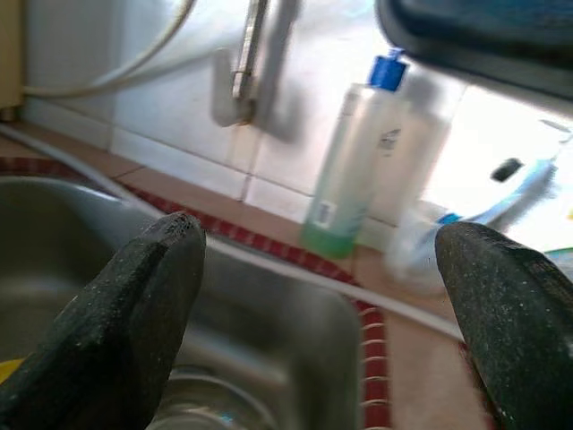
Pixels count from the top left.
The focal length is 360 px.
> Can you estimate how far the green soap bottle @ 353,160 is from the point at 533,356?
0.297 m
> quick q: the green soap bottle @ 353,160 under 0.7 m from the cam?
yes
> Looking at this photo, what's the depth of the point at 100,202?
0.385 m
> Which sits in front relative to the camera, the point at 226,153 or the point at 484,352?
the point at 484,352
